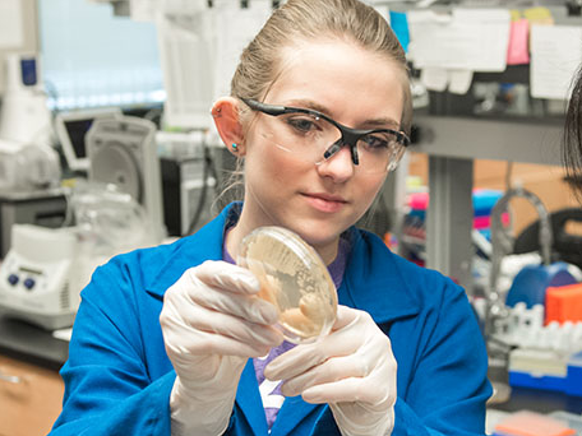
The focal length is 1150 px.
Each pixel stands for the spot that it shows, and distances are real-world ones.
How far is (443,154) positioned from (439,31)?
264 mm

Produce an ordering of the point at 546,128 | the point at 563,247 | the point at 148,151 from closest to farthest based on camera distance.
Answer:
the point at 546,128 → the point at 148,151 → the point at 563,247

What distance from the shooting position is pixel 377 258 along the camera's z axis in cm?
136

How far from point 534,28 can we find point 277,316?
126 cm

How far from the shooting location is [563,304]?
95.3 inches

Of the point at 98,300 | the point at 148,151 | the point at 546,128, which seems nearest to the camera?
the point at 98,300

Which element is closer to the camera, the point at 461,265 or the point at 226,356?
the point at 226,356

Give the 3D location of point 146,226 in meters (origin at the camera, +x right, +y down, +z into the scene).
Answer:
(-0.38, 0.02, 3.05)

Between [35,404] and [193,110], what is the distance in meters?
0.80

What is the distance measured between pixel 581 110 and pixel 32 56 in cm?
536

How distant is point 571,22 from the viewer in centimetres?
213

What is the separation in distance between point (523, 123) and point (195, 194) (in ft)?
3.83

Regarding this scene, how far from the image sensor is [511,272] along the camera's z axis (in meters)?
3.14

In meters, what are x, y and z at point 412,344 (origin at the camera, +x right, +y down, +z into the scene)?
(0.14, 0.14, 1.30)

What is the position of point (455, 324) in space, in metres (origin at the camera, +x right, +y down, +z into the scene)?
(0.19, 0.12, 1.34)

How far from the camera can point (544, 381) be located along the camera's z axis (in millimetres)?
2318

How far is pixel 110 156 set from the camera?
314 centimetres

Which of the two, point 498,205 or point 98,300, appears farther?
point 498,205

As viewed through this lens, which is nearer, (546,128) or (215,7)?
(546,128)

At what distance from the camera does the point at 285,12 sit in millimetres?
1310

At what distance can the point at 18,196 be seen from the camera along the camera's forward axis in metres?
3.35

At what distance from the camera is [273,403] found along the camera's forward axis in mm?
1298

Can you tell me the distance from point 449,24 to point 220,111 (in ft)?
3.42
